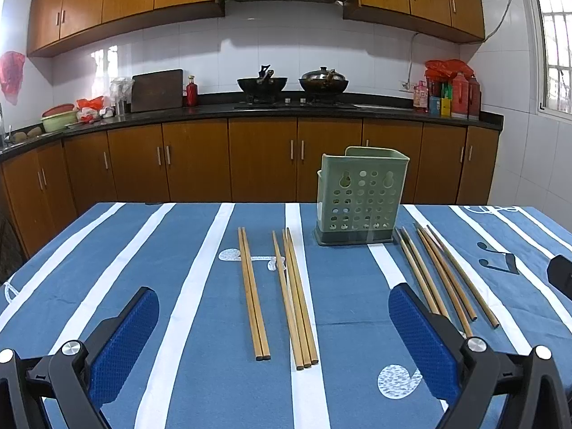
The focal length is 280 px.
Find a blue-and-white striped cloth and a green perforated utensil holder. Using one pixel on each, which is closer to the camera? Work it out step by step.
Blue-and-white striped cloth: pixel (211, 422), depth: about 17.0 cm
Green perforated utensil holder: pixel (361, 185), depth: about 39.1 cm
Comparison: 17.0 < 39.1
Closer to the camera: blue-and-white striped cloth
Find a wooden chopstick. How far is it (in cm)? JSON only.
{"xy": [278, 262], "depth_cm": 38.4}
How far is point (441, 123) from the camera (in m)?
1.49
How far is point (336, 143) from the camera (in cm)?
153.2
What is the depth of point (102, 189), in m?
1.55
